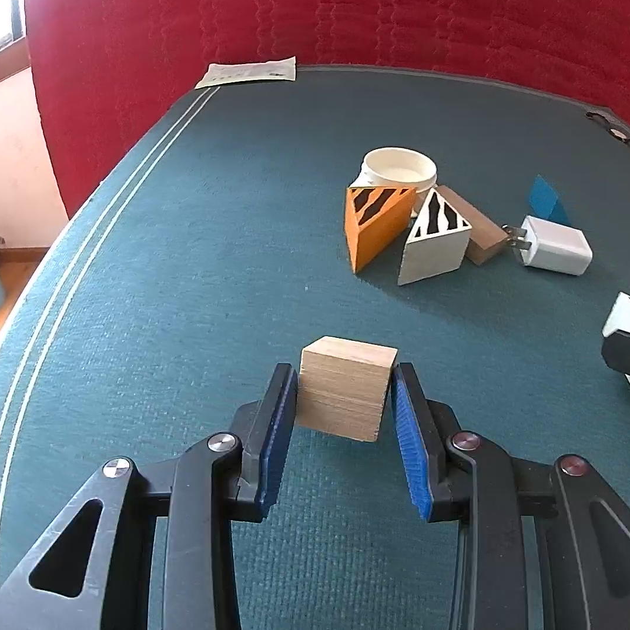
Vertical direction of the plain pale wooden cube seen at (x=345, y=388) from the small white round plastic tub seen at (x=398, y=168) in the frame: down
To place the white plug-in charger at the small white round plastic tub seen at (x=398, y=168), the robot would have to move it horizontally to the left in the image.
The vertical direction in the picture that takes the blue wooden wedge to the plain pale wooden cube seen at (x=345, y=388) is down.
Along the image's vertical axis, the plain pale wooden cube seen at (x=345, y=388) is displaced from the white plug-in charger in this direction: down.
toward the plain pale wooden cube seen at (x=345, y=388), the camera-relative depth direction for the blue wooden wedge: closer
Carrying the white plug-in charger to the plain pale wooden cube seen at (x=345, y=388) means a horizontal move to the left in the frame.
